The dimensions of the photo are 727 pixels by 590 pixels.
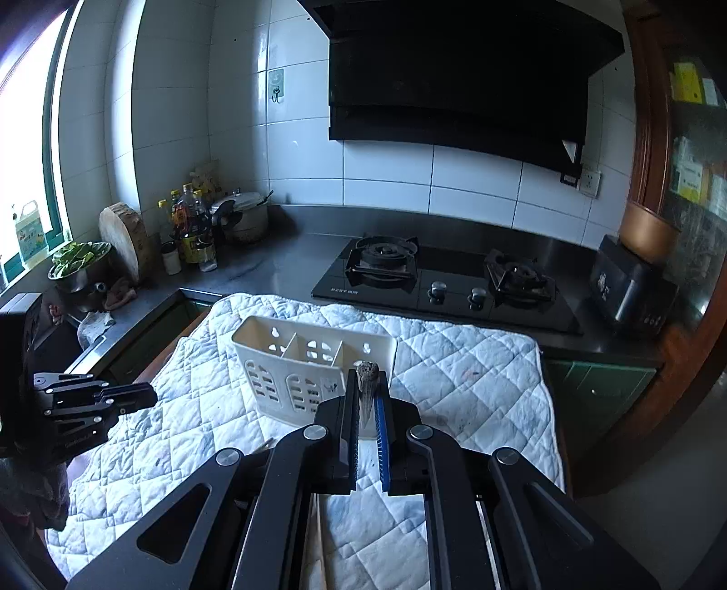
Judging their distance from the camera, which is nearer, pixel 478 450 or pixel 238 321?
pixel 478 450

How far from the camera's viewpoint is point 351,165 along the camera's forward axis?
3.063 feet

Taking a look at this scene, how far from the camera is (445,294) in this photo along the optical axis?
71.8 cm

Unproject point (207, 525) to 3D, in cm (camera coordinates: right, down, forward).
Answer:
(-3.3, 4.6, 3.9)

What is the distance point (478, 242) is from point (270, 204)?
837mm

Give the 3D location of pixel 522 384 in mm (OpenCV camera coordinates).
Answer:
(284, 133, 424)

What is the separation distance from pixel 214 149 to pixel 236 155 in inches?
5.51

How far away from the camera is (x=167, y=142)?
74.5 cm

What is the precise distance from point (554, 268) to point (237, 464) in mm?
1165

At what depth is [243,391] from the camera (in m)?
0.413

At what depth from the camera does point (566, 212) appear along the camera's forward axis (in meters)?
0.804

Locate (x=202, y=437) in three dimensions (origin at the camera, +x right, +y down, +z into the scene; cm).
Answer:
(-23.4, 18.8, 33.2)

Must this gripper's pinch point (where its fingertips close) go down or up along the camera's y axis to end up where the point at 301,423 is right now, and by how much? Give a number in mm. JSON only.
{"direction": "down", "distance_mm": 122}

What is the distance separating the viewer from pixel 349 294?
70.6 cm

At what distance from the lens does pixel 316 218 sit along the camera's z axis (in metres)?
1.051

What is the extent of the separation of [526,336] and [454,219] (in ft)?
1.812

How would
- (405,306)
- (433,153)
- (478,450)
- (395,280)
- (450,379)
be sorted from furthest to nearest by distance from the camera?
(433,153)
(395,280)
(405,306)
(450,379)
(478,450)

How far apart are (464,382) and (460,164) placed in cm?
76.2

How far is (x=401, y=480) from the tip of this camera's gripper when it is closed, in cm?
6.7

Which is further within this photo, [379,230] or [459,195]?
[379,230]

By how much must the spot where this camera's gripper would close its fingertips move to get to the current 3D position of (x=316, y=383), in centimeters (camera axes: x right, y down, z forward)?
(-5.2, 4.6, 17.0)

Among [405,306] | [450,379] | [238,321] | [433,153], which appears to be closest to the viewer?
[450,379]

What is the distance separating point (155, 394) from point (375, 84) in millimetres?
953

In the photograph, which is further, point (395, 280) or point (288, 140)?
point (288, 140)

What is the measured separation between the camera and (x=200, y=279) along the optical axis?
2.557ft

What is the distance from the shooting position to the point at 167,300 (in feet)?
2.276

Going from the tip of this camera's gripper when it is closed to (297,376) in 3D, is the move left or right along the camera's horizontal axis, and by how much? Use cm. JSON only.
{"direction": "left", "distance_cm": 7.2}
